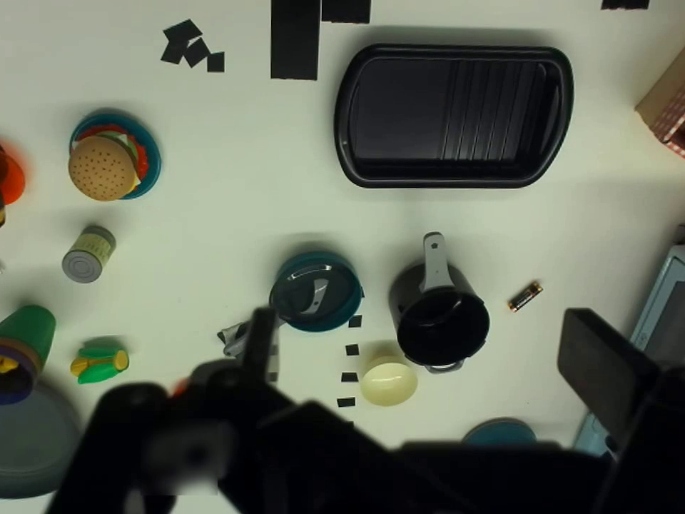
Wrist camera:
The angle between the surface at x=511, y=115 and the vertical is 89°.
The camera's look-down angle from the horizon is 59°.
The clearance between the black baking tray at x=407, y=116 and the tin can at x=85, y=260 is 28.5 centimetres.
